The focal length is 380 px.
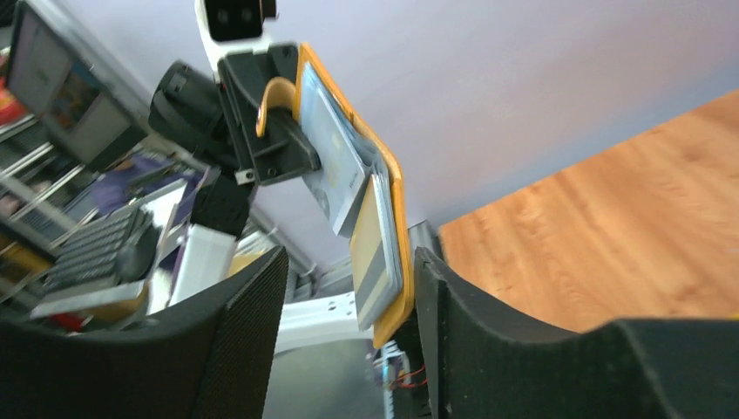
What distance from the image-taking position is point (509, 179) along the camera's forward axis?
77.1cm

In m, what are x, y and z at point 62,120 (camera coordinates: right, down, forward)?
(-0.530, -0.150, 0.647)

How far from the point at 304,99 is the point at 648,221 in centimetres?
56.9

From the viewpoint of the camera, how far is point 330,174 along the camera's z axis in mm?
217

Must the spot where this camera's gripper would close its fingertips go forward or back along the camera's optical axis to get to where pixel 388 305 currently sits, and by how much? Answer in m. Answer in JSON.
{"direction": "forward", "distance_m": 0.024}

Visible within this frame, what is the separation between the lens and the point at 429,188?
788 mm

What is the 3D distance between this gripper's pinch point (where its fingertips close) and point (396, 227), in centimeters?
2.9

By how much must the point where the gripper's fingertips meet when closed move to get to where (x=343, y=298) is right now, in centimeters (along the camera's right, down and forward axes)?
(-2.6, 10.9, 38.3)

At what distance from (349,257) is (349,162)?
71.3 cm

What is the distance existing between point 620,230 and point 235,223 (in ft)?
1.807

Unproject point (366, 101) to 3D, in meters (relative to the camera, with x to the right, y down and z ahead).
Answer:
(0.001, -0.193, 0.685)

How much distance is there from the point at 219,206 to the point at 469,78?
0.487m

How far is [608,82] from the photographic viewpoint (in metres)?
0.663

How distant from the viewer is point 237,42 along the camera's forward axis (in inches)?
11.51

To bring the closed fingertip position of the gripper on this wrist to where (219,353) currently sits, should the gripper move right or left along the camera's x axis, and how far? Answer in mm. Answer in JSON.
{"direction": "left", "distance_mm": 25}

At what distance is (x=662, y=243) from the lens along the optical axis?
0.515 m

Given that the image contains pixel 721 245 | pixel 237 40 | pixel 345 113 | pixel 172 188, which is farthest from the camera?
pixel 172 188

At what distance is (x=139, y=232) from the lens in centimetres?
57.7

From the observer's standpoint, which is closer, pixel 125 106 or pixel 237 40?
pixel 237 40

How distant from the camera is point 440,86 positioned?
2.200ft

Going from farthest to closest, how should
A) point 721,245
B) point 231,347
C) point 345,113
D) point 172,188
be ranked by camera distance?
point 172,188, point 721,245, point 345,113, point 231,347

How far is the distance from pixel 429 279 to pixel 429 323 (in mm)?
13

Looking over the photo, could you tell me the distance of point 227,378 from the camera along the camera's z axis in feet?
0.280

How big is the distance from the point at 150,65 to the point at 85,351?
2.419ft

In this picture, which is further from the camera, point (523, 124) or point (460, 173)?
point (460, 173)

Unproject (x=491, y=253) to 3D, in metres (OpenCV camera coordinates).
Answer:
(0.224, 0.083, 0.671)
